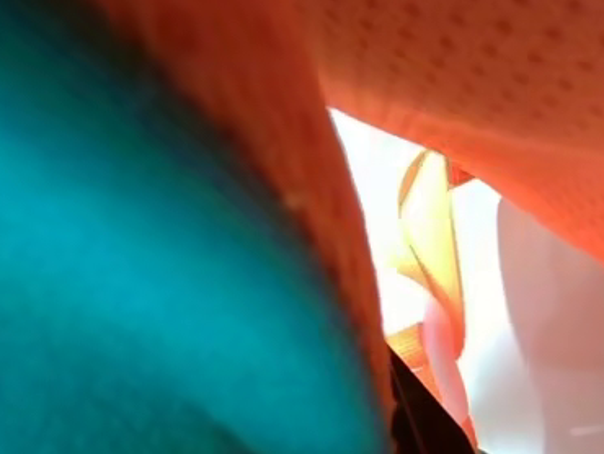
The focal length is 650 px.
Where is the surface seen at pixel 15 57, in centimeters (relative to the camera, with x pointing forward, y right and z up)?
(5.1, -2.4, 1.4)

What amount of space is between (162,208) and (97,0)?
0.019 m

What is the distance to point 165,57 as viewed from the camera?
5.7 cm

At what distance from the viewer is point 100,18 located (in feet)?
0.175

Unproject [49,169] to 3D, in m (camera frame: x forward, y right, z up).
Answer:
(0.053, -0.022, 0.005)

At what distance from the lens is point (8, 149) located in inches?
2.04

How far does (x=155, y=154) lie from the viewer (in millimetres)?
56

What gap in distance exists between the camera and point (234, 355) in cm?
6.1

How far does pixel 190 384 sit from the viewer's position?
2.36 inches

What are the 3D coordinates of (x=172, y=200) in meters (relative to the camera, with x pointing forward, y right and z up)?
(0.057, -0.012, 0.002)

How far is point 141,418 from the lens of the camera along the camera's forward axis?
5.8 centimetres

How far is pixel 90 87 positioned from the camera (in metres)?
0.053

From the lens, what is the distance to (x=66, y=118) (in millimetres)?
53
